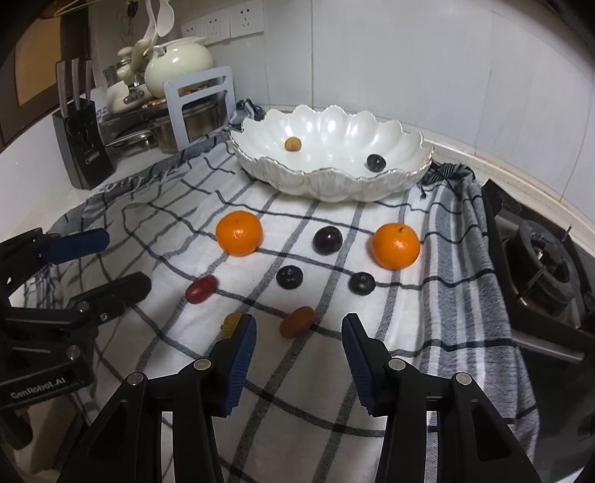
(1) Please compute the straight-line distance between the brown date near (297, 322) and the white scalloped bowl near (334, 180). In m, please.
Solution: Around 0.13 m.
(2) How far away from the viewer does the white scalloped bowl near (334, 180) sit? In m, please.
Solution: Around 0.21 m.
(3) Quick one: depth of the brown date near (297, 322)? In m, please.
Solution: Around 0.16 m.
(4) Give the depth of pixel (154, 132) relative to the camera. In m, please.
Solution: Around 0.43 m.
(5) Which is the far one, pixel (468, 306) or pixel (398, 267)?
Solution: Pixel (398, 267).
